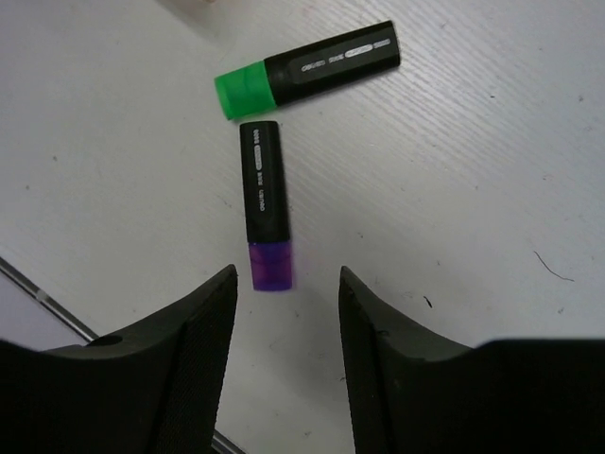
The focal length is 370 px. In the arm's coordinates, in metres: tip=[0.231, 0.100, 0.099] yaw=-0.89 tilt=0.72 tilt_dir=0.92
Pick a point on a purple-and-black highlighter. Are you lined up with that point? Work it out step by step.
Purple-and-black highlighter: at (266, 198)
Where the gripper would land if lowered straight down: (321, 232)
Gap right in the picture ≈ -0.032 m
Gap up in the picture ≈ 0.022 m
Picture right, in the arm's axes = (cos(yaw), sin(yaw)) = (cos(-0.89), sin(-0.89)) = (0.629, -0.777)
Picture up, in the arm's axes = (-sin(yaw), cos(yaw)) = (0.777, 0.629)
Move = gap right × picture right + gap up × picture up = -0.032 × (0.629, -0.777) + 0.022 × (0.777, 0.629) = (-0.003, 0.039) m
Goal = tip + move = (0.231, 0.100) + (-0.003, 0.039) = (0.228, 0.139) m
Distance to move = √((-0.003)² + 0.039²) = 0.039 m
Lined up (within 0.02 m)? 0.039 ≥ 0.02, so no
